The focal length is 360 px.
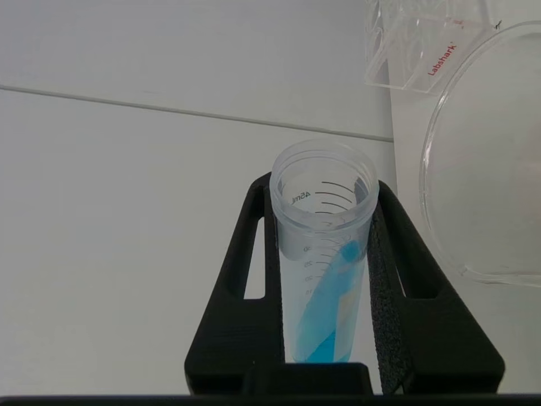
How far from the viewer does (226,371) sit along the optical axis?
0.214 ft

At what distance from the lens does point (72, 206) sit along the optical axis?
369 mm

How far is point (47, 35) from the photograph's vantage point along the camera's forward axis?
16.77 inches

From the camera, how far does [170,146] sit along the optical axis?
0.401 meters

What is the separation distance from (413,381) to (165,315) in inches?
12.27

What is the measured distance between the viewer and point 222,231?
37.5cm

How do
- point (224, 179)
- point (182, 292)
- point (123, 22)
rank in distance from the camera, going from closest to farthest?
point (182, 292) < point (224, 179) < point (123, 22)

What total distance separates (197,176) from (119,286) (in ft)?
0.434

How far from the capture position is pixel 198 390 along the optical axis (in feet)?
0.219

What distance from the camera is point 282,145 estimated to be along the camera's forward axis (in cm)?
41.8

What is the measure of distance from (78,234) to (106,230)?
0.084 feet

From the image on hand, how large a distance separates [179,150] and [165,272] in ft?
0.436

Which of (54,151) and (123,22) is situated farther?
(123,22)

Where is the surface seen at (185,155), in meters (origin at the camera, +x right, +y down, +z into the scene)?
(-0.092, -0.052, 0.400)

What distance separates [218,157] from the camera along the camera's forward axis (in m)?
0.404

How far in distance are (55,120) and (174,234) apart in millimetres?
181

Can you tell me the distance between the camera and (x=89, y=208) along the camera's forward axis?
0.369m

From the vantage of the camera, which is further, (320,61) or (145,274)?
(320,61)

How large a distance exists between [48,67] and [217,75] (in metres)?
0.186

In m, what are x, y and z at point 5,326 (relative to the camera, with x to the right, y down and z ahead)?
(-0.230, 0.108, 0.327)

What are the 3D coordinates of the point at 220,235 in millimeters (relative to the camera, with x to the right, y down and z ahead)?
(-51, 33, 373)

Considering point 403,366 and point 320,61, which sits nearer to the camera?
point 403,366

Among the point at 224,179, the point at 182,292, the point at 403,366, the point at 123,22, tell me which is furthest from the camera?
the point at 123,22
